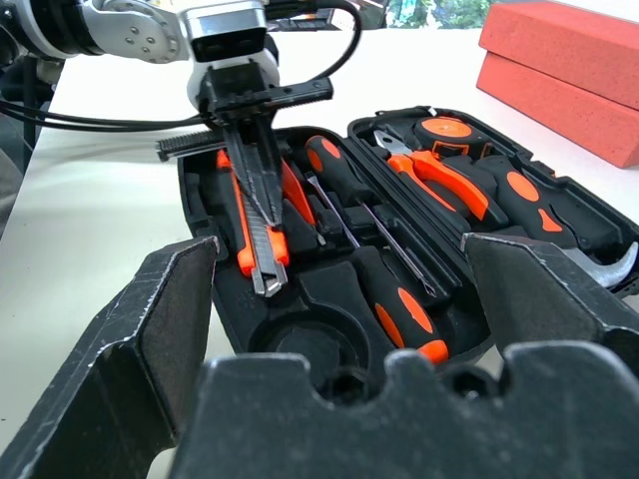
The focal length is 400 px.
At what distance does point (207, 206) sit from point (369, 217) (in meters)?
0.110

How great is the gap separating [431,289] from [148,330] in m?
0.198

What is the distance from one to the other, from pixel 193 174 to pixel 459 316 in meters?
0.202

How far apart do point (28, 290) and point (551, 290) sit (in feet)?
0.869

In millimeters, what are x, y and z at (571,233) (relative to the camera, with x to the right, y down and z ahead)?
(177, -3, 271)

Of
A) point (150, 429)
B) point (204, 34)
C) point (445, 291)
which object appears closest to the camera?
point (150, 429)

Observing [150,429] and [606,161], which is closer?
[150,429]

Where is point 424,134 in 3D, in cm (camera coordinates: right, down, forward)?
(9.8, -9.4, 35.6)

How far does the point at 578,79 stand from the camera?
40.1 centimetres

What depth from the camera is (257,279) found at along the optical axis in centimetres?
21.7

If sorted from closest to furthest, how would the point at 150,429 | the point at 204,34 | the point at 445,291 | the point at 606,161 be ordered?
1. the point at 150,429
2. the point at 204,34
3. the point at 445,291
4. the point at 606,161

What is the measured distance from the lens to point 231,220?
0.248m

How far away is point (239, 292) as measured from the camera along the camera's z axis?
8.44 inches

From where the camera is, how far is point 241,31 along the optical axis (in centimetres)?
19.9

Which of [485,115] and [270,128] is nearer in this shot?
[270,128]

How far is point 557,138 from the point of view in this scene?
0.443m

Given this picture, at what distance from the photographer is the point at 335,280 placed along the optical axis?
0.225 m

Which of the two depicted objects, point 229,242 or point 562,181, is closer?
point 229,242

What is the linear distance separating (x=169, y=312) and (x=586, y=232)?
299 mm

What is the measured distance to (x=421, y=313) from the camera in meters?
0.210

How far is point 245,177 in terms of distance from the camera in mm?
235

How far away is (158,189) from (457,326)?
0.241m

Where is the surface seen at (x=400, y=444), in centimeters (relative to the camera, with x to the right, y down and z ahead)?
(0.9, 2.1, 4.0)
